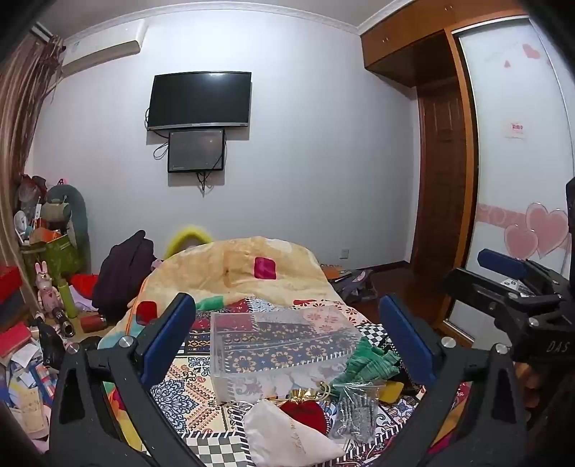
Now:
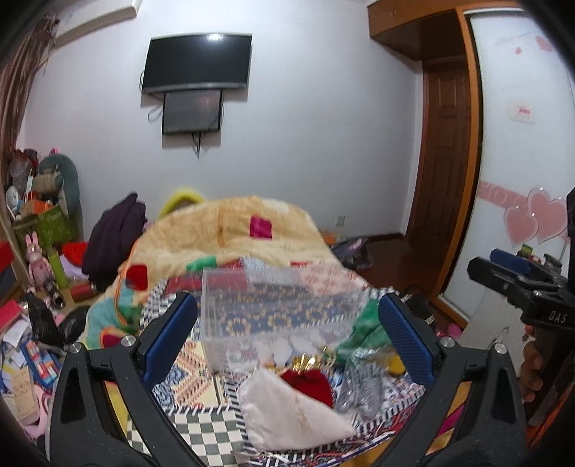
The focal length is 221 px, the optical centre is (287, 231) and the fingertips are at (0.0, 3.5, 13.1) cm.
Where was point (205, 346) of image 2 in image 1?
[214, 381]
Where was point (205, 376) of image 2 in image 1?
[214, 406]
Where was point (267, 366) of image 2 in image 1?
[269, 399]
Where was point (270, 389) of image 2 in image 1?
[270, 417]
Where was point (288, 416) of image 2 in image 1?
[285, 440]
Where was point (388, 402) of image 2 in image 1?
[380, 428]
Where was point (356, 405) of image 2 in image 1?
[349, 431]
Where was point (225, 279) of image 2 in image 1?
[231, 319]
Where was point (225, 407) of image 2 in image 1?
[232, 433]
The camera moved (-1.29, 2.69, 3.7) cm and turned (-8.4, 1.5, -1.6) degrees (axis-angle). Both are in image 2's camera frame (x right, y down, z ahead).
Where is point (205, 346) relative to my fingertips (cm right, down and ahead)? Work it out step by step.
Match in image 1: (214, 381)
Lens distortion: too large to triangulate
Depth ≈ 21.9 cm
Right of the camera ≈ -9.5 cm
Down from the camera ≈ 13.3 cm
From the fingertips = (right, down, depth) - fingertips = (-9.5, 13.3, 21.9) - (0.0, 3.5, 13.1) = (-9.5, 9.8, 8.8) cm
Would closing now pinch that exact spot? no
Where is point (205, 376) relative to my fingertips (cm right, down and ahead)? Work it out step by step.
Match in image 1: (214, 406)
Lens distortion: too large to triangulate
Depth ≈ 23.5 cm
Right of the camera ≈ -11.0 cm
Down from the camera ≈ 19.4 cm
From the fingertips = (right, down, depth) - fingertips = (-11.0, 19.4, 23.5) - (0.0, 3.5, 13.1) = (-11.0, 15.9, 10.4) cm
Would closing now pinch that exact spot? no
